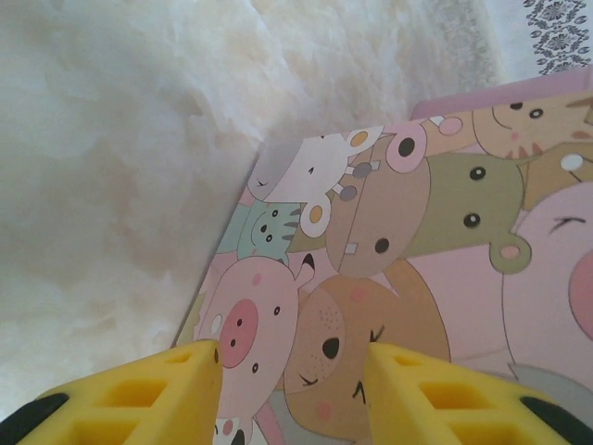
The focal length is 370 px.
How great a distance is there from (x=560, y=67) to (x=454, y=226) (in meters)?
0.702

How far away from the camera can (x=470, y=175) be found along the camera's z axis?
0.389 feet

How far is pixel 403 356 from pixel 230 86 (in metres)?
0.165

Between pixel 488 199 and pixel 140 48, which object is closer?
pixel 488 199

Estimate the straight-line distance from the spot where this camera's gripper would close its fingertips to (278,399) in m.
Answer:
0.039

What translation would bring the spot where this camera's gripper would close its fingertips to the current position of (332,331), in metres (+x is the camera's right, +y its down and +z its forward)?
(0.014, 0.002, 0.031)

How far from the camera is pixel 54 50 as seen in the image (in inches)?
5.37

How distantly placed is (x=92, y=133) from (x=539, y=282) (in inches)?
6.40

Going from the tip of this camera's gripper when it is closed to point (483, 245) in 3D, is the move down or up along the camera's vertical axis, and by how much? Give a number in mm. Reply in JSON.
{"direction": "up", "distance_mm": 29}

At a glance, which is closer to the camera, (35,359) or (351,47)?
(35,359)

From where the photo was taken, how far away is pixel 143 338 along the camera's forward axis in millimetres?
162

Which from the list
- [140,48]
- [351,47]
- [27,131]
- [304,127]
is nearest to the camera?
[27,131]

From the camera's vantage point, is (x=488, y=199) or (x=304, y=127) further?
(x=304, y=127)

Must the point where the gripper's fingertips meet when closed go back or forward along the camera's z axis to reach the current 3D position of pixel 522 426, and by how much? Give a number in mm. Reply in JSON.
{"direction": "back", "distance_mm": 38}

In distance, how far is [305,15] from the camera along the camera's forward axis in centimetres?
23.9

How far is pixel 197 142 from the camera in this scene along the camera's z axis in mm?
182

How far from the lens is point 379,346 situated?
0.087 metres

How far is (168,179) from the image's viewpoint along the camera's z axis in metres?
0.171

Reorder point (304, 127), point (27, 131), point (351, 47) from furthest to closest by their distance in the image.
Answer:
point (351, 47), point (304, 127), point (27, 131)

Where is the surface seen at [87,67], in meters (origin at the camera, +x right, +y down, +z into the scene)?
(-0.081, -0.064, 0.145)

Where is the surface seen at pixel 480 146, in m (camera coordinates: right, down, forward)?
(0.064, -0.026, 0.121)

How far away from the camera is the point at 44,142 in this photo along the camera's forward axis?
134mm

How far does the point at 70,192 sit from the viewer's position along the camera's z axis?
14.1 cm

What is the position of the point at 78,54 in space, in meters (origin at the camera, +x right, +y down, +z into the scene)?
(-0.084, -0.068, 0.142)

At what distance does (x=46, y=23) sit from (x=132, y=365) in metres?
0.133

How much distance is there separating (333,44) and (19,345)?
0.253m
